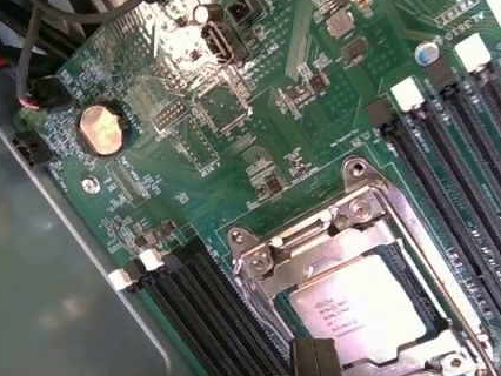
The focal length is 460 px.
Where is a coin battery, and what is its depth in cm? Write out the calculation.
Position in the image: (99, 126)
Opposite edges: (79, 119), (126, 142)
Apparent size = √((126 − 79)² + (142 − 119)²) = 52 px
True size ≈ 2.2 cm
Depth = focal length × true size / apparent size = 460 × 2.2 / 52 = 19.5 cm
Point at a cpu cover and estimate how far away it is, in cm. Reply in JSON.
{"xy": [266, 255], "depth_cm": 18.2}
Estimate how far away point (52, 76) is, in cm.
18.6
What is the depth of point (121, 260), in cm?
21.2
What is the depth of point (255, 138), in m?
0.171
